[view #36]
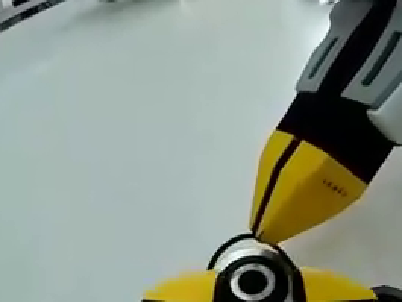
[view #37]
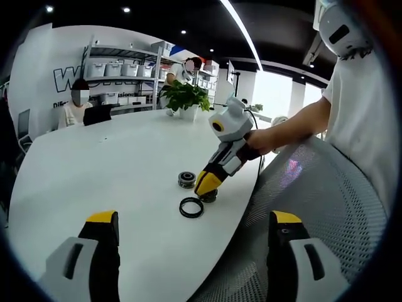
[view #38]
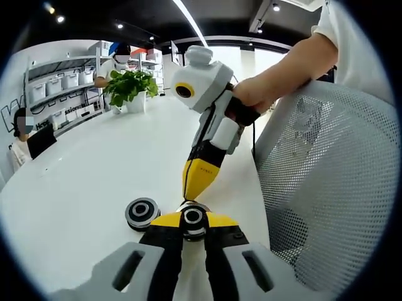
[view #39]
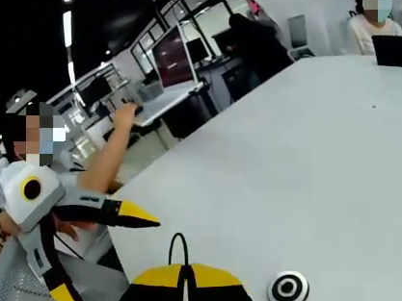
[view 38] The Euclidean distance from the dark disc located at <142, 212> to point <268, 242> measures 14.2 centimeters.
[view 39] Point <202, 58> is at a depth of 265.9 centimeters.
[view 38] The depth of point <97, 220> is 12.4 centimeters.
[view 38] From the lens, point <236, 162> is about 24.0 centimeters away.
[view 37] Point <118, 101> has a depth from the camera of 203.5 centimeters.
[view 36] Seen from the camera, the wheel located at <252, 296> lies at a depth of 12.6 centimeters.
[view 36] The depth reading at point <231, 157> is 23.1 centimeters.
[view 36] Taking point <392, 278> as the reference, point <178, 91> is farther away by 18.7 centimeters.
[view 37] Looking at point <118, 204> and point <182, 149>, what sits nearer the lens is point <118, 204>.
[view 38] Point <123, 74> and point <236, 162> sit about 86.3 centimeters from each other.
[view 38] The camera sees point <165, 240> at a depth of 6.7 centimeters.
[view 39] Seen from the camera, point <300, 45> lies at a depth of 172.5 centimeters.
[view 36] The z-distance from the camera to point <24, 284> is 16.8 centimeters.
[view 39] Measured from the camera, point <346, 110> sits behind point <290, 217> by 14.3 centimeters.
